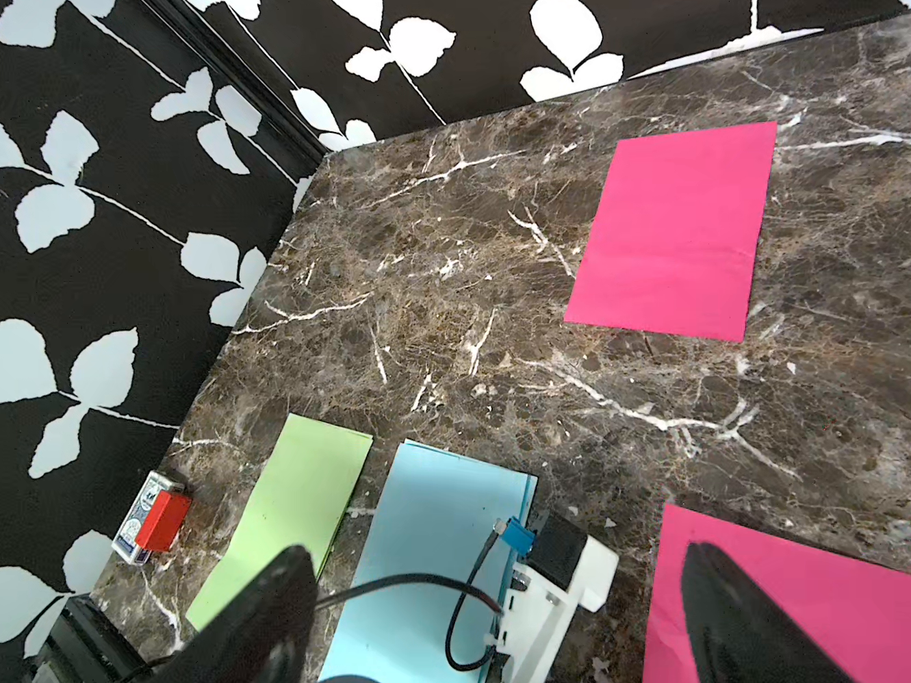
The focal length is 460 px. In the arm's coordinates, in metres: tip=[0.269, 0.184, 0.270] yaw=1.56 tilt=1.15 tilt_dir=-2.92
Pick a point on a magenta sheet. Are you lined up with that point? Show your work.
Magenta sheet: at (889, 623)
Where the gripper would land, going straight down: (695, 629)
Gap right in the picture: about 0.099 m
Gap up in the picture: about 0.002 m
Picture right, in the arm's axes = (cos(yaw), sin(yaw)) = (cos(1.56), sin(1.56)) = (0.011, 1.000)
Picture up, in the arm's axes = (-sin(yaw), cos(yaw)) = (-1.000, 0.011)
Move = gap right * picture right + gap up * picture up = 0.099 * (0.011, 1.000) + 0.002 * (-1.000, 0.011) = (-0.001, 0.099) m
Goal = tip + move = (0.269, 0.184) + (-0.001, 0.099) = (0.268, 0.283) m
Length of the move = sqrt((-0.001)^2 + 0.099^2) = 0.099 m
Lined up (within 0.02 m)? 0.099 >= 0.02, so no
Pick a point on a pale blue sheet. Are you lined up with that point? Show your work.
Pale blue sheet: at (446, 495)
Where the gripper would land, going straight down: (695, 629)
Gap right in the picture: about -0.185 m
Gap up in the picture: about 0.095 m
Picture right, in the arm's axes = (cos(yaw), sin(yaw)) = (cos(1.56), sin(1.56)) = (0.011, 1.000)
Picture up, in the arm's axes = (-sin(yaw), cos(yaw)) = (-1.000, 0.011)
Move = gap right * picture right + gap up * picture up = -0.185 * (0.011, 1.000) + 0.095 * (-1.000, 0.011) = (-0.097, -0.184) m
Goal = tip + move = (0.269, 0.184) + (-0.097, -0.184) = (0.172, 0.000) m
Length of the move = sqrt((-0.097)^2 + (-0.184)^2) = 0.208 m
Lined up (within 0.02 m)? 0.208 >= 0.02, so no
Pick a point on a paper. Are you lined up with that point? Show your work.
Paper: at (665, 275)
Where the gripper would land, going straight down: (695, 629)
Gap right in the picture: about 0.034 m, after correcting for the viewing angle (in raw pixels, the point is left of the landing spot)
Gap up in the picture: about 0.240 m
Picture right, in the arm's axes = (cos(yaw), sin(yaw)) = (cos(1.56), sin(1.56)) = (0.011, 1.000)
Picture up, in the arm's axes = (-sin(yaw), cos(yaw)) = (-1.000, 0.011)
Move = gap right * picture right + gap up * picture up = 0.034 * (0.011, 1.000) + 0.240 * (-1.000, 0.011) = (-0.240, 0.037) m
Goal = tip + move = (0.269, 0.184) + (-0.240, 0.037) = (0.029, 0.221) m
Length of the move = sqrt((-0.240)^2 + 0.037^2) = 0.243 m
Lined up (within 0.02 m)? 0.243 >= 0.02, so no
